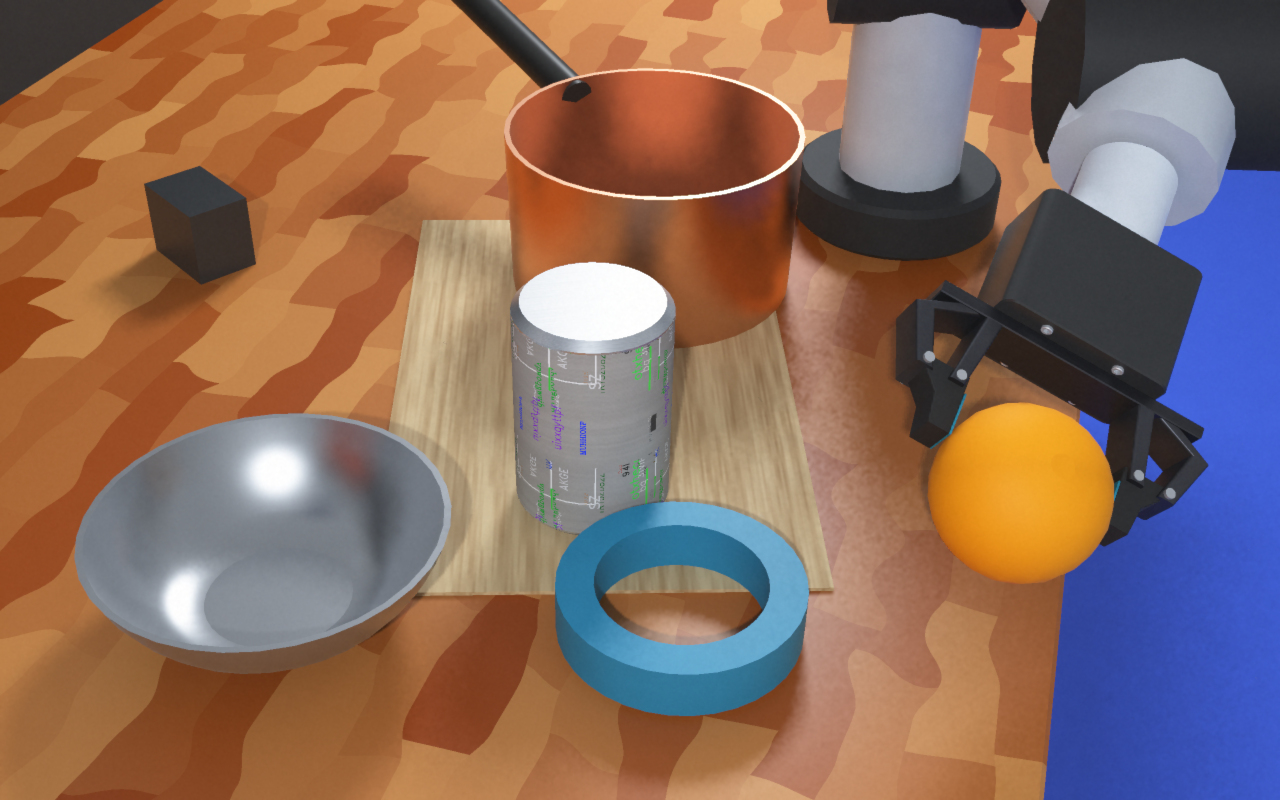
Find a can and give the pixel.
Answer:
[591, 392]

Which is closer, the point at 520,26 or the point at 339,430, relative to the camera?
the point at 339,430

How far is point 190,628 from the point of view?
0.644 meters

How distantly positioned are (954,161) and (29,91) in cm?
67.1

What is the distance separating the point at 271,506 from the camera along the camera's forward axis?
69.9cm

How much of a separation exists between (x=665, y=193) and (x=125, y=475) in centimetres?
41.9

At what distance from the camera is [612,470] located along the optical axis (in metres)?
0.680

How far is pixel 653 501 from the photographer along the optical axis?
0.707m

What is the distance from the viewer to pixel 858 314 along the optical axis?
0.875 m

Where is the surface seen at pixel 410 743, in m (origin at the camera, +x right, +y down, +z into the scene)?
(-0.092, 0.138, 0.604)

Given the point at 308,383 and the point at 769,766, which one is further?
the point at 308,383

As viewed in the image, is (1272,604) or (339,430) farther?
(1272,604)

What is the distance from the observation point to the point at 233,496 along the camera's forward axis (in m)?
0.695

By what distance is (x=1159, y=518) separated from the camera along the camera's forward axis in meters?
2.019

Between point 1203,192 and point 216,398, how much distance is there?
500mm

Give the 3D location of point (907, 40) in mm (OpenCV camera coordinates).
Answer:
(155, -208, 870)

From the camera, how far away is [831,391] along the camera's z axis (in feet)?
2.659

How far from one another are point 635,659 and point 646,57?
0.681 metres
